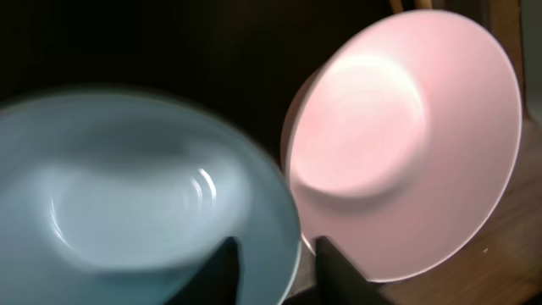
Need depth of point (478,254) from the camera.
[A] 217 mm
[B] 2218 mm
[C] 470 mm
[D] 1021 mm
[A] 217 mm
If I drew a straight line from point (319,219) to point (472,122), how long would it be?
[A] 326 mm
[B] 141 mm
[C] 92 mm
[D] 214 mm
[C] 92 mm
How far does the camera sit from point (471,233)?
[A] 1191 mm
[B] 272 mm
[C] 130 mm
[D] 569 mm
[C] 130 mm
depth from camera for point (367,251)
[A] 137 mm
[B] 286 mm
[A] 137 mm
How long would a straight line from point (471,233) to point (478,254) be?
[A] 230 mm
[B] 118 mm
[C] 866 mm
[D] 446 mm
[B] 118 mm
